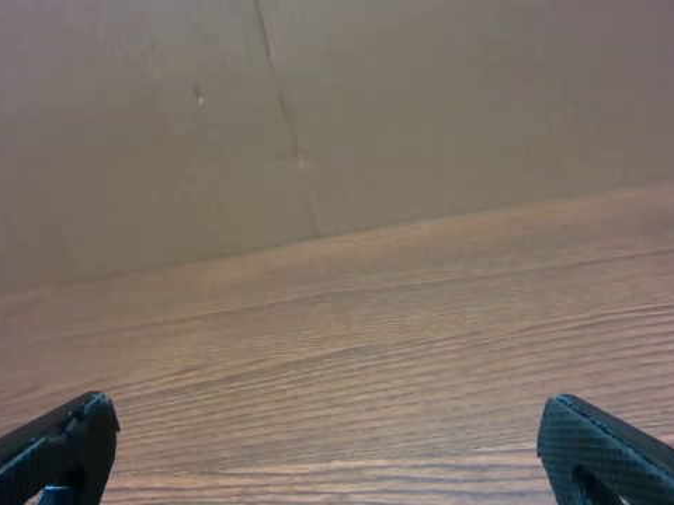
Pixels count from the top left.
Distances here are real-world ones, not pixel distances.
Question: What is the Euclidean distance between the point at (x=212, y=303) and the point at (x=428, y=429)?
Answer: approximately 32.2 cm

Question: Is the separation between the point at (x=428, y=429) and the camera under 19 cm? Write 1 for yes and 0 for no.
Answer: 0

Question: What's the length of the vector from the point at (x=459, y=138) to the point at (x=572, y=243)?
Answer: approximately 18.3 cm

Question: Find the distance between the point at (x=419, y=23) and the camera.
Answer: approximately 51.2 cm

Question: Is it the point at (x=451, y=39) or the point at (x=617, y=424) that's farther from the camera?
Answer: the point at (x=451, y=39)

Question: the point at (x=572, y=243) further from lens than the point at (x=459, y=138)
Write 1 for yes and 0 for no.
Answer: 0

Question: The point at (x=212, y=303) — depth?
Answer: approximately 54.8 cm

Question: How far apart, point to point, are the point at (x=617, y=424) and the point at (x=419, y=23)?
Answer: approximately 52.4 cm

